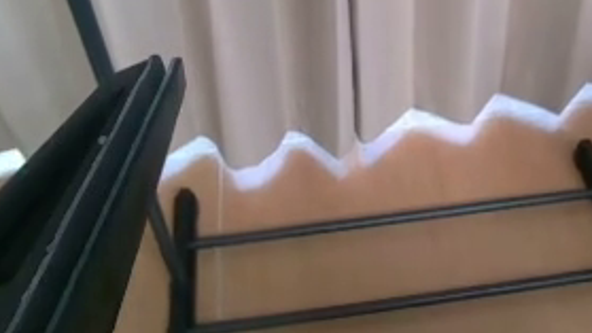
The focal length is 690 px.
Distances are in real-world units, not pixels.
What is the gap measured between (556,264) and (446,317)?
0.214 meters

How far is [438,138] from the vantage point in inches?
53.19

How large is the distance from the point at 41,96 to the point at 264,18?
0.435 metres

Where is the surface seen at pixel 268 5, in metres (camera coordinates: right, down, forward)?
(-0.043, -0.258, 1.106)

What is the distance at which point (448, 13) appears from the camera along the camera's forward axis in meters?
1.125

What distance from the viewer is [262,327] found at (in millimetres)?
1130

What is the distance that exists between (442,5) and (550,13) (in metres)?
0.212

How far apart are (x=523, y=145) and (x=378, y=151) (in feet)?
0.926

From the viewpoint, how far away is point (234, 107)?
1216mm

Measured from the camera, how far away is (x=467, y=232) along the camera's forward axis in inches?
47.48

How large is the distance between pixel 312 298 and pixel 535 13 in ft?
2.052

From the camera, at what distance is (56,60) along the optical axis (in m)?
1.211

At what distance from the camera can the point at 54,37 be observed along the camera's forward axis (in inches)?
46.23

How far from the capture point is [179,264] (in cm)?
111.1

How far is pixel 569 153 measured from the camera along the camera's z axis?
1.292 meters

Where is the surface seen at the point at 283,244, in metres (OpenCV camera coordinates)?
(-0.019, 0.133, 1.232)

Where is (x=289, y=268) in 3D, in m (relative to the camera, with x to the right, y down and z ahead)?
(-0.007, 0.168, 1.202)

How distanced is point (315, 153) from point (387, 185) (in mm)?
158
